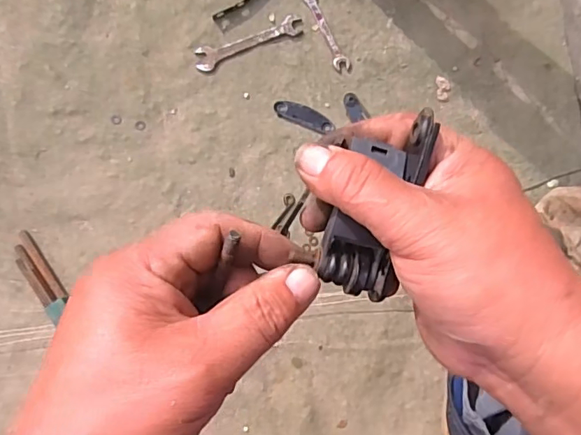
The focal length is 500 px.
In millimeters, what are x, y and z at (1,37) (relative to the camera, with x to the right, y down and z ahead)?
(-366, -230, 647)

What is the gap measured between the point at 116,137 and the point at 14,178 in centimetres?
13.4

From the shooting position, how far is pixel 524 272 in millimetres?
178

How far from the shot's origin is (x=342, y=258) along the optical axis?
0.22 m

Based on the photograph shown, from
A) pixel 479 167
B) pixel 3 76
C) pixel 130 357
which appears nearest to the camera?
pixel 130 357

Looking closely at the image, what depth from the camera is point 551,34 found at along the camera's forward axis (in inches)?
27.63

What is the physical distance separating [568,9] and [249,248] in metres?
0.71

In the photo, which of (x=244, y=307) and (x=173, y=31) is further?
(x=173, y=31)

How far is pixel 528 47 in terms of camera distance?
2.279ft

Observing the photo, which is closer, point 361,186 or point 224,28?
point 361,186

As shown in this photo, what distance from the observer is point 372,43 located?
68.3 cm

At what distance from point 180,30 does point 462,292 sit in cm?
60.0

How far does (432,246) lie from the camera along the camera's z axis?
18.3cm

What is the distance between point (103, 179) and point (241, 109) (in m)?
0.20

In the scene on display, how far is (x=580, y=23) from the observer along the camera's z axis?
70.2 centimetres

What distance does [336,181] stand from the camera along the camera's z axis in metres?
0.20

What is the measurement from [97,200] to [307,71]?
1.070 ft

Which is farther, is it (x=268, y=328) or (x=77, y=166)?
(x=77, y=166)

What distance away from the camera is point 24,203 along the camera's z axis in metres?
0.65

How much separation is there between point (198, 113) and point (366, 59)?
0.790ft

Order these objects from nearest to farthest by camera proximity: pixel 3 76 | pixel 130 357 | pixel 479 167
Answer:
1. pixel 130 357
2. pixel 479 167
3. pixel 3 76

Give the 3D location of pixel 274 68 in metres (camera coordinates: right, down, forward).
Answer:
(-0.021, -0.201, 0.675)

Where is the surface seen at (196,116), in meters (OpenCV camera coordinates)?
(-0.125, -0.136, 0.675)
